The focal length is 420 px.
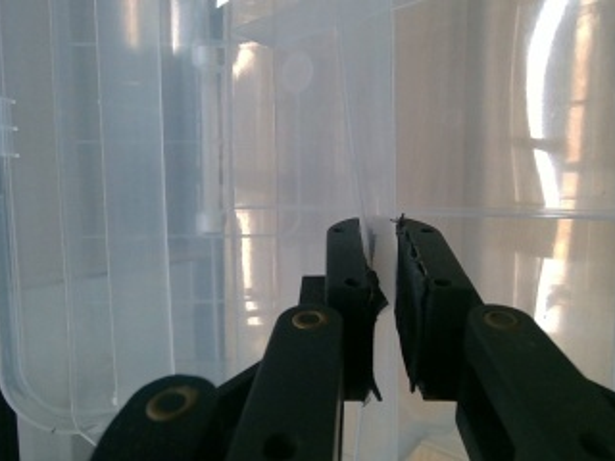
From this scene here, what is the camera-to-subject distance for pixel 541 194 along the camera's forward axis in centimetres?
25.0

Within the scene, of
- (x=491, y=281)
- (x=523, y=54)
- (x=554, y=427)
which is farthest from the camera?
(x=491, y=281)

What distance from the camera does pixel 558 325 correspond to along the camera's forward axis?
0.25 metres

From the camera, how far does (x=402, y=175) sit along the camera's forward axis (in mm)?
318

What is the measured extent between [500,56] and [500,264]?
0.444 ft

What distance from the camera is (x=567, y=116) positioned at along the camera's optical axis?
23.6 cm

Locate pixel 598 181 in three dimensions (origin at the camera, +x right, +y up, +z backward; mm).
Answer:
(168, 28, -228)

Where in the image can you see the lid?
(123, 193)

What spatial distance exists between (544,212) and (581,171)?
0.102 ft

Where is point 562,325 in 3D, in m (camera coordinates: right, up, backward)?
(0.159, -0.060, -0.249)

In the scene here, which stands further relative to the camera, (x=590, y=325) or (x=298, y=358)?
(x=590, y=325)

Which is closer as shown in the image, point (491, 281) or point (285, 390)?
point (285, 390)

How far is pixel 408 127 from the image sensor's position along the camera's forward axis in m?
0.31

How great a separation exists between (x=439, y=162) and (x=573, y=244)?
0.10 metres

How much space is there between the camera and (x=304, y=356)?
0.07 m

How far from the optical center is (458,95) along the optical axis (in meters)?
0.28

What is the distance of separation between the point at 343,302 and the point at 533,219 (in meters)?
0.22

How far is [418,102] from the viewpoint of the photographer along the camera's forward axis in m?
0.30
